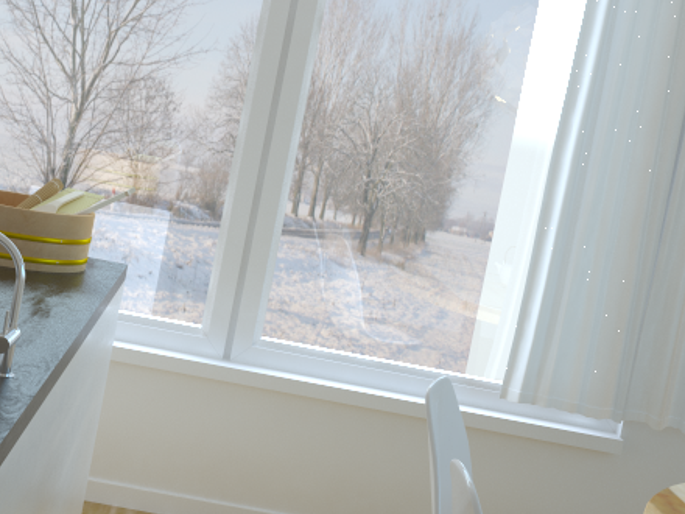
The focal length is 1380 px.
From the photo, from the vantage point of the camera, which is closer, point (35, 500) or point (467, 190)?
point (35, 500)

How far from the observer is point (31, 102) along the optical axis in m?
4.61

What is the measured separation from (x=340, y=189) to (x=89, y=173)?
857 mm

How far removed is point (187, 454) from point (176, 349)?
0.35 metres

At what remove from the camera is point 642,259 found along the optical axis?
4.61 meters

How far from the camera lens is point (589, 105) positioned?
4574mm

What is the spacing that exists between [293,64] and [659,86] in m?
1.21

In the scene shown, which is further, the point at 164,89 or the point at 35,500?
the point at 164,89

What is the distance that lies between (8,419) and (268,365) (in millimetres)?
2923

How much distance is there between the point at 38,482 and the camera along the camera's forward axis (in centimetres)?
228

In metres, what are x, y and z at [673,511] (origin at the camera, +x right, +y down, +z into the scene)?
(0.71, 0.55, 3.06)

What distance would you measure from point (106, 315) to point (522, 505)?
6.98 ft

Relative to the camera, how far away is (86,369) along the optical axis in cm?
286

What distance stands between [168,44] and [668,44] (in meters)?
1.66

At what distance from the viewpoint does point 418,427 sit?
4731 millimetres

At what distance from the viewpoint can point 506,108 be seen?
472 cm

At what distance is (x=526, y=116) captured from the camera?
474 centimetres

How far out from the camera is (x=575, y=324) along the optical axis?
15.2 ft

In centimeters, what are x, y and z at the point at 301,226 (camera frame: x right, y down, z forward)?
(-14, -11, 472)

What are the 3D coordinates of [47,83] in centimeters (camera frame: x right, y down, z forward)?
(-100, -59, 460)
